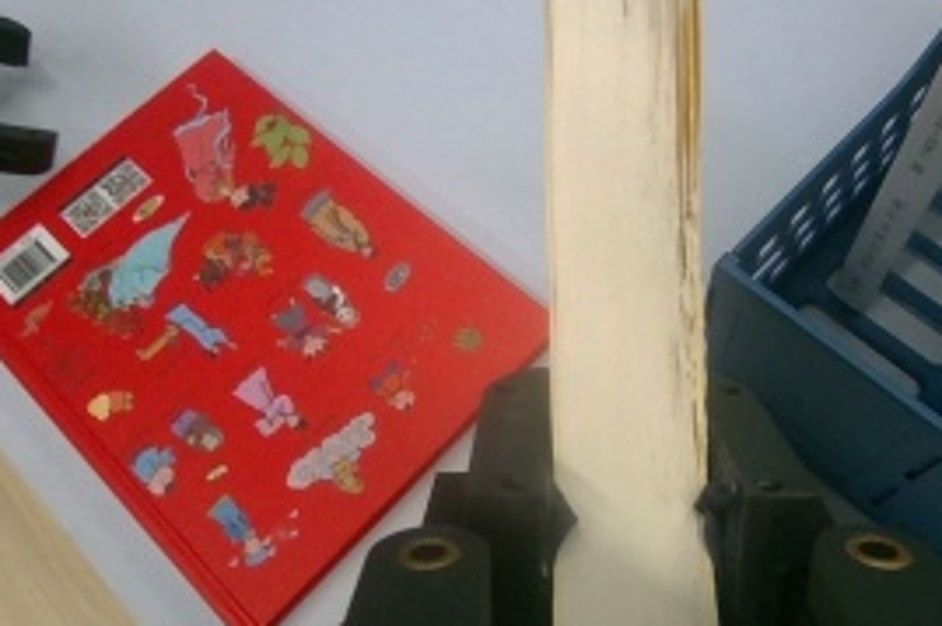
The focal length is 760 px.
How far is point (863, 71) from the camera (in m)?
0.361
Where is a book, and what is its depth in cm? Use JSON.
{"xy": [257, 333], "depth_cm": 32.8}
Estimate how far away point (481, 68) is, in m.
0.382
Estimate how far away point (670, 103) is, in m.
0.086
